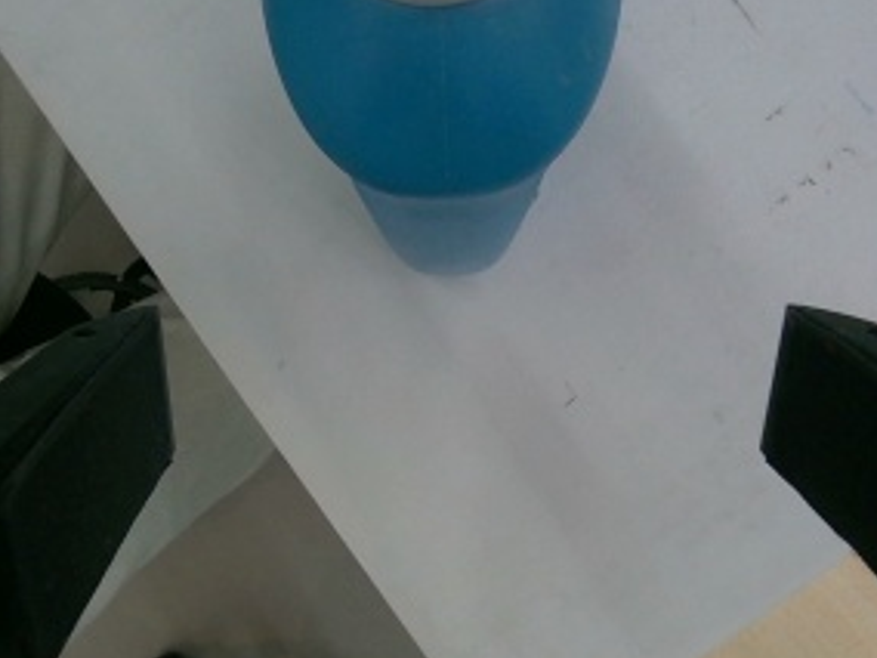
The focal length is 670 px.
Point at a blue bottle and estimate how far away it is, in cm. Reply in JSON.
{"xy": [443, 26], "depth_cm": 8.2}
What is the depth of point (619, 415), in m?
0.243
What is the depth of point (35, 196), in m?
0.449
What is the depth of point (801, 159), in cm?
24.1
